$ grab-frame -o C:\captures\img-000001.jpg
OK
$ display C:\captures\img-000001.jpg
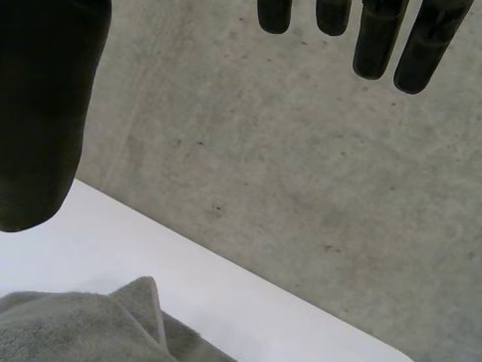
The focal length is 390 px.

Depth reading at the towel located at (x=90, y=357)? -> approximately 31 cm
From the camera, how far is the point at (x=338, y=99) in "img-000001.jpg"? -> approximately 62 cm
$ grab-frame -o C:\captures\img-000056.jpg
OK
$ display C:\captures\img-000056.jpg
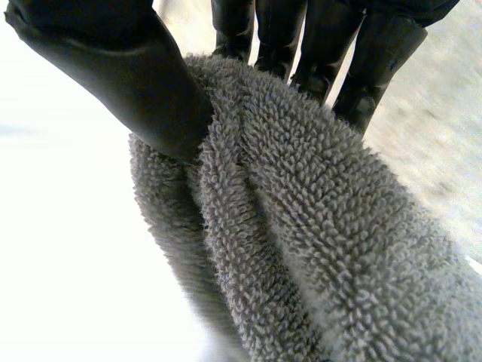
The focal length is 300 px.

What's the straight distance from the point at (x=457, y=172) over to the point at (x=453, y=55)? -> approximately 17 cm
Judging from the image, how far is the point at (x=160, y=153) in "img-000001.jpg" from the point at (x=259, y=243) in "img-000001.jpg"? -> approximately 24 cm
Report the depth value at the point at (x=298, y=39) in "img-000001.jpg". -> approximately 62 cm
